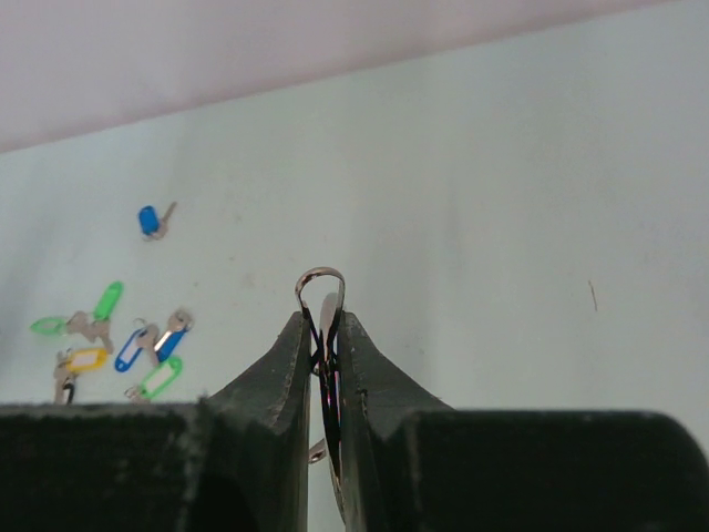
Out of the spot at pixel column 208, row 32 and the spot at pixel column 533, row 212, which is closer in?
Answer:
The spot at pixel column 533, row 212
Estimate how far from the lens the spot at pixel column 700, row 24 is. Answer in inches. Round it.
Answer:
18 in
Nearer to camera: the spot at pixel column 708, row 451, or the spot at pixel column 609, row 84?
Answer:
The spot at pixel column 708, row 451
